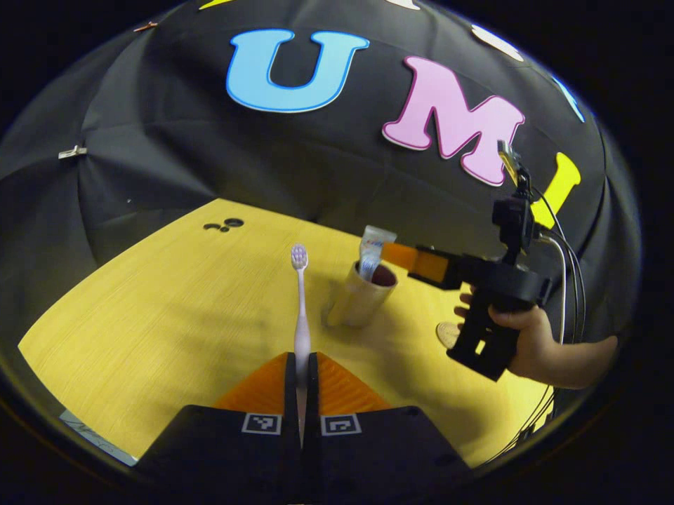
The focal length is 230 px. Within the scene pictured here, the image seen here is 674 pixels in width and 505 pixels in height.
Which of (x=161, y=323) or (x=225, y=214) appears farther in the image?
(x=225, y=214)

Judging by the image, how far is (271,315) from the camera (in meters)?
0.310

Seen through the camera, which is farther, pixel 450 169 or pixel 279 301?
pixel 450 169

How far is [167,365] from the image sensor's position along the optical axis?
0.176 m

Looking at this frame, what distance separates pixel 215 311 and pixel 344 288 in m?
0.193

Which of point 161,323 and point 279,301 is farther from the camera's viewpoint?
point 279,301

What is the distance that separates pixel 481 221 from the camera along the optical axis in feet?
1.846

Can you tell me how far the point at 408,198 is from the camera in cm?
55.0

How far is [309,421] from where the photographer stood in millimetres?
63

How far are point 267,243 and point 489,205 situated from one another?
0.612m

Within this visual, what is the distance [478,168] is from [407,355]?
516 millimetres

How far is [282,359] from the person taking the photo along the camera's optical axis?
117mm

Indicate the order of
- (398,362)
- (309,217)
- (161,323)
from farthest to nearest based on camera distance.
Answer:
(309,217)
(398,362)
(161,323)

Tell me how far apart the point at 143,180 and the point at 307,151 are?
480mm

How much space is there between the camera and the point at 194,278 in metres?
0.317

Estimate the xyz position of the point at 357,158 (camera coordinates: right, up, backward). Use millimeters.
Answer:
(54, 250, -491)

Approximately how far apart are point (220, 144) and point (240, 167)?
92mm

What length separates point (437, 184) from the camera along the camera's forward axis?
20.12 inches

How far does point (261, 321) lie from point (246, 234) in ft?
0.906

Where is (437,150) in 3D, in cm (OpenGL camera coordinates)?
(24.6, 27.2, -44.8)

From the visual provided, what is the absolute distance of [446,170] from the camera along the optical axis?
0.480m

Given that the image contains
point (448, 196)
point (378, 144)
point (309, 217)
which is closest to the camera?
point (378, 144)

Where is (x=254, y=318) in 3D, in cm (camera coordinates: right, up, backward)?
(-11.6, -10.8, -29.4)
